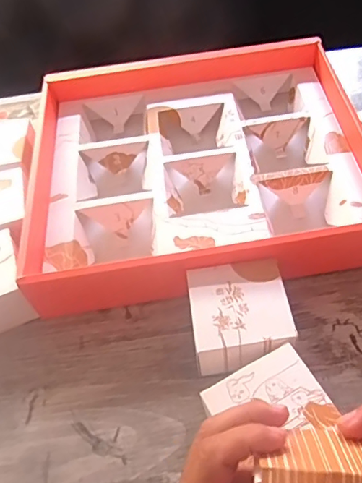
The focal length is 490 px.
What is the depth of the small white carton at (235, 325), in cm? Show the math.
Endpoints: (223, 264), (239, 368)
Physical size ≈ 9.8 cm
Apparent size = √((239 - 223)² + (368 - 264)²) = 105 px
Distance from the camera = focal length × physical size / apparent size = 490 × 9.8 / 105 = 45.7 cm
